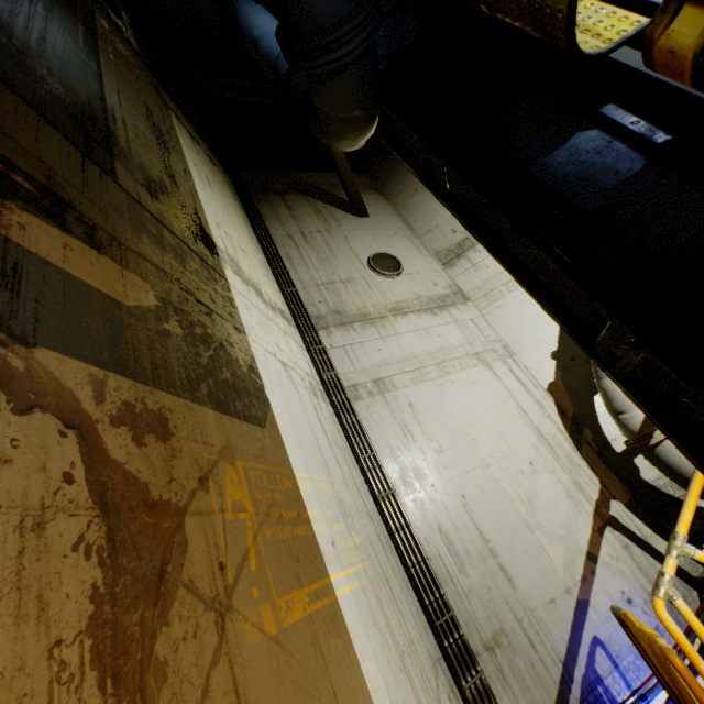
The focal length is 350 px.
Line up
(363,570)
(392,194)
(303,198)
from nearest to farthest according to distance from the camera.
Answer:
(363,570) → (303,198) → (392,194)

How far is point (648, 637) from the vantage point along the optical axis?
303 centimetres

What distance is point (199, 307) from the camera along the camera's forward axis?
3025mm

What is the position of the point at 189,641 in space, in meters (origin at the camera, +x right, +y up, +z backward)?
(-0.61, -1.09, -1.33)

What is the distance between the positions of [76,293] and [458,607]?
4.80 meters

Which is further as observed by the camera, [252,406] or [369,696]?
[252,406]

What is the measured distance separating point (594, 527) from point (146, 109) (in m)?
8.85

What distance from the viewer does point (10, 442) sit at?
115cm

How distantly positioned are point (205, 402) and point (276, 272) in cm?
494

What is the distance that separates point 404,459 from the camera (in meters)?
5.11

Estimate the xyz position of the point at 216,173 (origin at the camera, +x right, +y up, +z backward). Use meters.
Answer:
(-2.84, 3.74, -7.36)

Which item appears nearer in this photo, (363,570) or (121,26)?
(363,570)

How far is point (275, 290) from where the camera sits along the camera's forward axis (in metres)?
6.29

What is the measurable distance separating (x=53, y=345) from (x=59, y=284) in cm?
41

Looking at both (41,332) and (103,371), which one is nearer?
(41,332)

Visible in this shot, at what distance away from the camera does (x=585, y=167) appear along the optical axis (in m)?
1.62

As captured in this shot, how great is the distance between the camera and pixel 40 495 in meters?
1.14

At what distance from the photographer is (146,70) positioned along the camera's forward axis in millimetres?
6629

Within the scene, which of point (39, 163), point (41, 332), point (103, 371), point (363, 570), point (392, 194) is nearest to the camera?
point (41, 332)

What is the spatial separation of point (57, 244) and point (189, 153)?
5246 millimetres

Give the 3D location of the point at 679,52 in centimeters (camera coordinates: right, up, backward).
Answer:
(103, 95, -111)

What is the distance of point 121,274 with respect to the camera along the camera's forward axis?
2238 mm

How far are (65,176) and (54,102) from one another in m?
0.96
